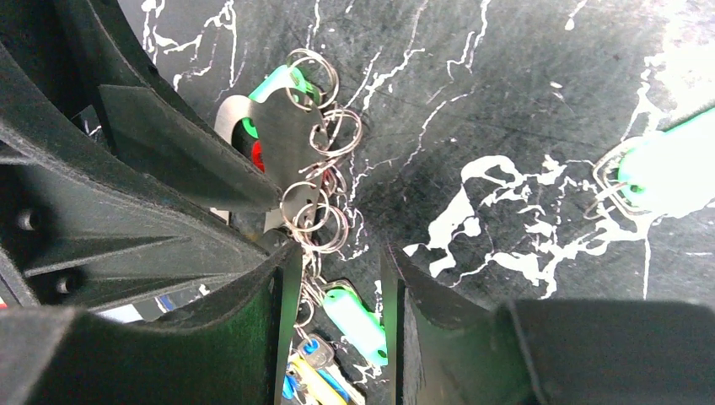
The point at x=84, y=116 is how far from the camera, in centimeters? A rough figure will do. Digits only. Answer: 15
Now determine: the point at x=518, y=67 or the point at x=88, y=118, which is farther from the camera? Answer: point at x=88, y=118
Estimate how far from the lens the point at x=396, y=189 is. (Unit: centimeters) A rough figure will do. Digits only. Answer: 16
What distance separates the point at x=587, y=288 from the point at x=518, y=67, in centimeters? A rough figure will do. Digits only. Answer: 8
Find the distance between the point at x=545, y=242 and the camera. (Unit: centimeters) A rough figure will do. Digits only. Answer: 14
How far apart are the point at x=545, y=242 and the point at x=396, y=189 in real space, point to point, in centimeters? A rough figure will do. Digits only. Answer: 6
